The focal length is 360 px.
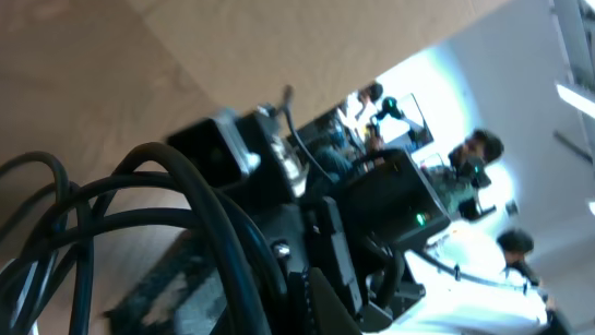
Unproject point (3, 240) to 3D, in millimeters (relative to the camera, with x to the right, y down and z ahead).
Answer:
(-252, 63, 291)

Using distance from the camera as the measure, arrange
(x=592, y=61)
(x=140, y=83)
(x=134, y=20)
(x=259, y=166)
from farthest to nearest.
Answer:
(x=592, y=61)
(x=134, y=20)
(x=140, y=83)
(x=259, y=166)

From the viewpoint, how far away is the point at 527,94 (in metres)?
3.607

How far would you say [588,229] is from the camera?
4607 millimetres

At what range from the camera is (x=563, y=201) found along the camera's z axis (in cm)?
435.0

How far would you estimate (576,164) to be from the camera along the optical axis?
13.370 feet

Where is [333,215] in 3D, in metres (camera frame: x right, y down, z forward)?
(0.019, 0.026, 0.193)

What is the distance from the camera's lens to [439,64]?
3.408m

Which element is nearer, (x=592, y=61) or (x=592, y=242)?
(x=592, y=61)

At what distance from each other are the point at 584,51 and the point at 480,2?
3.316m

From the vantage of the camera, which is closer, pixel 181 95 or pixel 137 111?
pixel 137 111

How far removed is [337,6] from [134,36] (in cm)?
40.8

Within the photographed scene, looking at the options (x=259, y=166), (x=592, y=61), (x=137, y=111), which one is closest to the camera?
(x=259, y=166)

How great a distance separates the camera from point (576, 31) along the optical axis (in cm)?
311.8

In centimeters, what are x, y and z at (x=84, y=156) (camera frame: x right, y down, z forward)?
(-25.6, -1.3, 41.2)

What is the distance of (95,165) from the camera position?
0.422 meters

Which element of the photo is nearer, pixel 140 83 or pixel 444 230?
pixel 444 230

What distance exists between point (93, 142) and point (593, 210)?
5.370m

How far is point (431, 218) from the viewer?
229mm

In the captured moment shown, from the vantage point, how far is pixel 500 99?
362.7cm

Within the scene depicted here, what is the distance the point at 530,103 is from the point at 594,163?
1.133 metres

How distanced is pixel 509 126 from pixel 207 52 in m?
3.869
